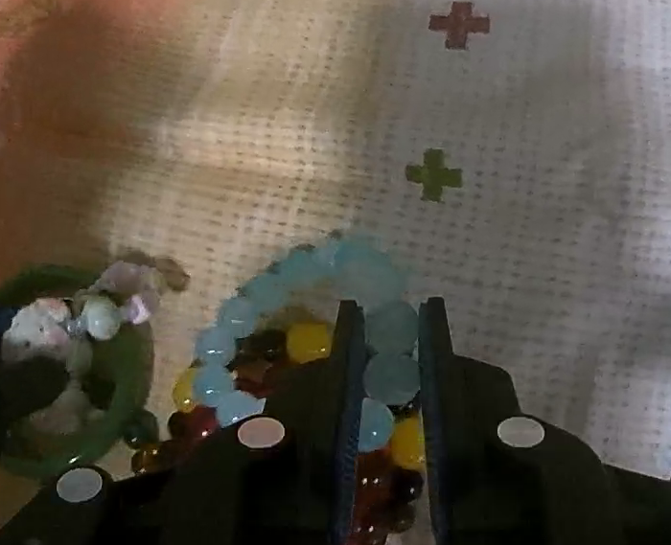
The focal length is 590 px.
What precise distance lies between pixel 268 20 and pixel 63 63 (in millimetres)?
90

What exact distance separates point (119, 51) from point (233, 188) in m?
0.083

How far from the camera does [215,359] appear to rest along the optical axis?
0.161 m

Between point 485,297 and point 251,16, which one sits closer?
point 485,297

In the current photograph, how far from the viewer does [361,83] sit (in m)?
0.182

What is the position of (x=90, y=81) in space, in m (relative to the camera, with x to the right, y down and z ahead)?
(-0.097, -0.070, 0.207)

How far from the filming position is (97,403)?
0.178 meters

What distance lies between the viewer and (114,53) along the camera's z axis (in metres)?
0.208

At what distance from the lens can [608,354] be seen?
14.6 cm

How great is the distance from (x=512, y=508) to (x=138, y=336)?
137mm

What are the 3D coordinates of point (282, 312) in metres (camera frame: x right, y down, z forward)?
(-0.015, 0.012, 0.169)

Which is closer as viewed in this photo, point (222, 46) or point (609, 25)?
point (609, 25)

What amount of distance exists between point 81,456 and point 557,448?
0.492 ft

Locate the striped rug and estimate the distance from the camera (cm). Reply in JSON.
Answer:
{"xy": [594, 34], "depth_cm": 16.8}

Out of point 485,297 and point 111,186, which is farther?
point 111,186

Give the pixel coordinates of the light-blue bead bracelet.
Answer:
(307, 274)

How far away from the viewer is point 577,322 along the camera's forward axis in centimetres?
14.9

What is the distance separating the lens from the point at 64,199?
0.197m

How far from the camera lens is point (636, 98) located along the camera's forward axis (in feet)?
0.522
